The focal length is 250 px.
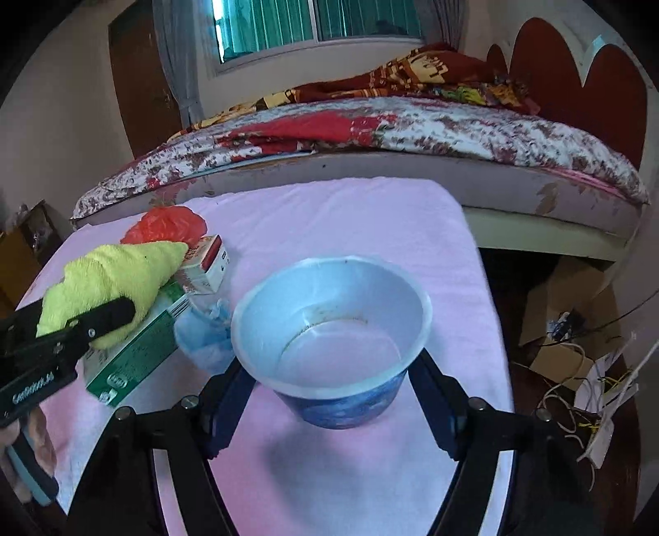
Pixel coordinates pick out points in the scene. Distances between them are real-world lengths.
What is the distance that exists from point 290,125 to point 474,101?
906mm

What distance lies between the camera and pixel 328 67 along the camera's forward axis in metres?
1.254

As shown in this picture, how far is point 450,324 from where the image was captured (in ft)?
0.540

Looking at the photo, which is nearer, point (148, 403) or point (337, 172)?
point (148, 403)

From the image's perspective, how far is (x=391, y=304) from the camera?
12.1 cm

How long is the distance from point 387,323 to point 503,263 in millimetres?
912

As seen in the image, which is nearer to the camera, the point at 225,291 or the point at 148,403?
the point at 148,403

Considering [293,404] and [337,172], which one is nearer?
[293,404]

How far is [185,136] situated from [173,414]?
1305mm

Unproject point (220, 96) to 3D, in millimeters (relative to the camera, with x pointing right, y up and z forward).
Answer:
(-870, 1469, 1429)

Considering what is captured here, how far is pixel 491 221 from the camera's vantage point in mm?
428

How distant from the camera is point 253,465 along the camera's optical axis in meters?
0.114

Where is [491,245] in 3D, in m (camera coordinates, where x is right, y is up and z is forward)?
(0.349, 0.085, 0.474)

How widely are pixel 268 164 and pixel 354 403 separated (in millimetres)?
433

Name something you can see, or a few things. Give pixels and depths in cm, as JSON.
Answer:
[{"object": "blue cup", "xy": [334, 329], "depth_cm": 14.0}]

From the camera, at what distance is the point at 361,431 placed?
12.3cm

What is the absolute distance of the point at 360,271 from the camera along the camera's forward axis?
0.127 meters

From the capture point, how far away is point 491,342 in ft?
0.486
